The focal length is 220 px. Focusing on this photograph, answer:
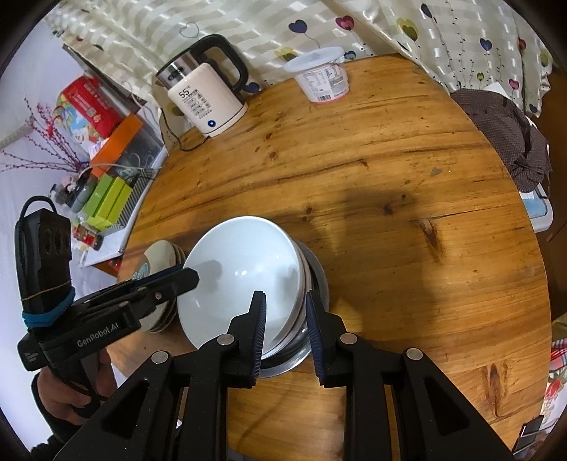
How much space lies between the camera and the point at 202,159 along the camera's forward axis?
454mm

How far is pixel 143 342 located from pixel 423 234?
0.427 metres

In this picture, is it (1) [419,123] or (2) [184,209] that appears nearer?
(1) [419,123]

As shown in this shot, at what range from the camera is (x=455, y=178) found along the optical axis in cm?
17.5

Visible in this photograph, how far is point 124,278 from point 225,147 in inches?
15.09

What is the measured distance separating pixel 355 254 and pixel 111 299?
236 millimetres

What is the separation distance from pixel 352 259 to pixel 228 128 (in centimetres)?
45.2

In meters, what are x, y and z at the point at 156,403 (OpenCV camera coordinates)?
(-0.038, 0.048, 0.043)

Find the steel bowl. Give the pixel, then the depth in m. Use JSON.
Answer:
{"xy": [319, 277], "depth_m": 0.166}

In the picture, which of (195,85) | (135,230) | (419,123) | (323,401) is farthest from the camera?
(135,230)

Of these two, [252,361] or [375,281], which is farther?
[375,281]

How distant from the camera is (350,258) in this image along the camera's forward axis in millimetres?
199

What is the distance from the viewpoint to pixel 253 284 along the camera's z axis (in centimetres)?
17.4

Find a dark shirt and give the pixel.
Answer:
(510, 138)

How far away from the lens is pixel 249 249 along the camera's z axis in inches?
6.77

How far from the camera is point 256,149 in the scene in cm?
36.2

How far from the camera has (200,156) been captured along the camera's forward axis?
46.6 centimetres

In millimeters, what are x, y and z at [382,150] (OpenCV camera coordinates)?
(124, -113, 237)

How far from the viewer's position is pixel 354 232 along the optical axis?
209 millimetres
